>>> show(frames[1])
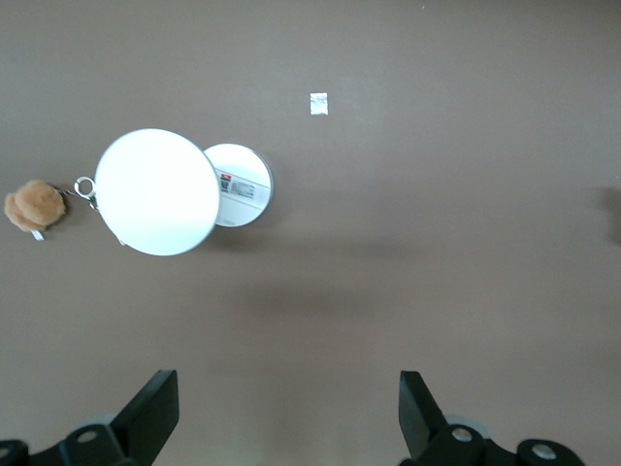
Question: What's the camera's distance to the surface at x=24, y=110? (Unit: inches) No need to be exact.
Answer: Around 21 in

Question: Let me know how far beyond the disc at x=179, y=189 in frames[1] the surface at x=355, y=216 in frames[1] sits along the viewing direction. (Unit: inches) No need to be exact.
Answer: Around 9 in

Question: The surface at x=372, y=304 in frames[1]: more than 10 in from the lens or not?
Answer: Yes

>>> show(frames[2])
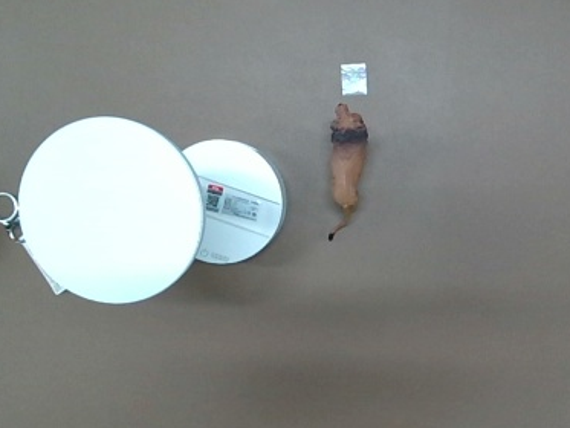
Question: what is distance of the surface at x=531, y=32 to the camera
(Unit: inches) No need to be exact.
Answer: Around 22 in

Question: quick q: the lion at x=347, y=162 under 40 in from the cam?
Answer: Yes

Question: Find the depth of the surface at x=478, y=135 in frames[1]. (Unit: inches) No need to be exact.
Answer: Around 22 in

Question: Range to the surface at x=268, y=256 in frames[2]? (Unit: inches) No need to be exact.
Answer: Around 24 in

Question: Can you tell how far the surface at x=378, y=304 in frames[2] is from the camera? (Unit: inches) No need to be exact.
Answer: Around 23 in

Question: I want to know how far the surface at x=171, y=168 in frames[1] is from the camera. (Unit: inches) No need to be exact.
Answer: Around 13 in

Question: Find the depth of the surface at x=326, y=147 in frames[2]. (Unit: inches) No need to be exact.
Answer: Around 23 in

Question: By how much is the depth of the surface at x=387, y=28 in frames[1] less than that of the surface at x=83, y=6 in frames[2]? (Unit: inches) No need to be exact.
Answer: 3 in

